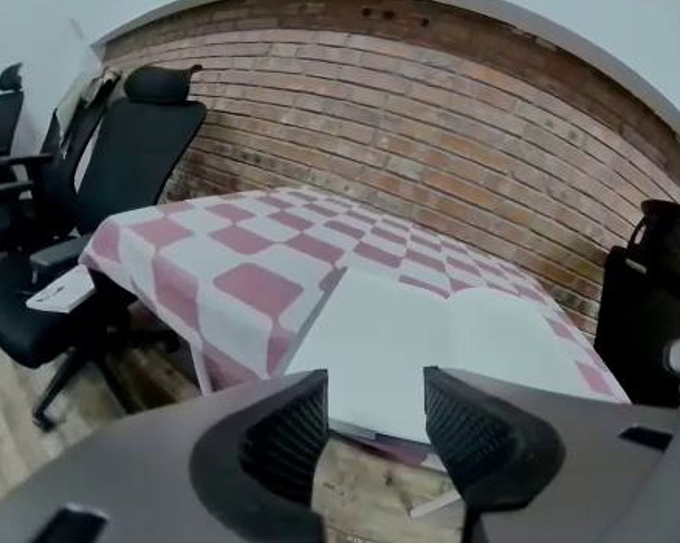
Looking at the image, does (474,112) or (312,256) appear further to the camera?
(474,112)

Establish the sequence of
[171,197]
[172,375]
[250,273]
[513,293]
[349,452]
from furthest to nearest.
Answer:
[171,197], [172,375], [349,452], [513,293], [250,273]

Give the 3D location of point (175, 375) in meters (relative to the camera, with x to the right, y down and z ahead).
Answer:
(-0.663, 0.414, 0.828)

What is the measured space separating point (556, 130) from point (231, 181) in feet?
3.787

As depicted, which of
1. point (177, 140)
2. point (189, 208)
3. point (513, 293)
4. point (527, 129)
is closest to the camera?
point (189, 208)

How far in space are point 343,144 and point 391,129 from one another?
0.160 metres

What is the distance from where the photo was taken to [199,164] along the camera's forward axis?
0.930m

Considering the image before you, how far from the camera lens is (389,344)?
0.210 meters

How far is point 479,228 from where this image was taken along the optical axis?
2.032ft

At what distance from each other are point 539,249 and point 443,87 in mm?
579

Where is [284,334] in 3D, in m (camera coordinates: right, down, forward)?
(-0.048, 0.054, 0.199)

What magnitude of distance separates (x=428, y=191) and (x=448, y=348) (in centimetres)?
57.9

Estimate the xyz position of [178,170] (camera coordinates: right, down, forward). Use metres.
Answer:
(-0.796, -0.469, 0.994)

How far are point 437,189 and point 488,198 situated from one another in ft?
0.516

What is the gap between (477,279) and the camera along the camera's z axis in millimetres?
425

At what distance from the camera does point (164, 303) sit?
25.4 cm

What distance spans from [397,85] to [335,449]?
1.173 meters

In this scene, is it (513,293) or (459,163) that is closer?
(513,293)

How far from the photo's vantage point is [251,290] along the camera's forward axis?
9.30 inches

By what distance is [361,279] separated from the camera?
307 mm

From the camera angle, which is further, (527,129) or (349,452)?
(349,452)

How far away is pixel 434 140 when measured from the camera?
578 millimetres

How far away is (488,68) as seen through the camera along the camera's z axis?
0.439 m
